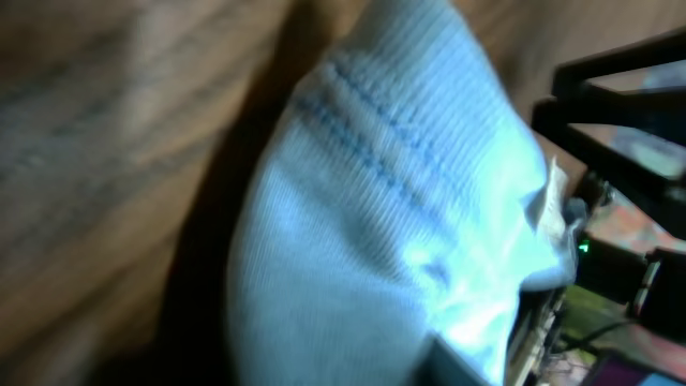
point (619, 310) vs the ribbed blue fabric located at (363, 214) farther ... point (619, 310)
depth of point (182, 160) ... 6.0 centimeters
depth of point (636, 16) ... 31.5 centimeters
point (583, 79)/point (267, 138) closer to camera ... point (267, 138)
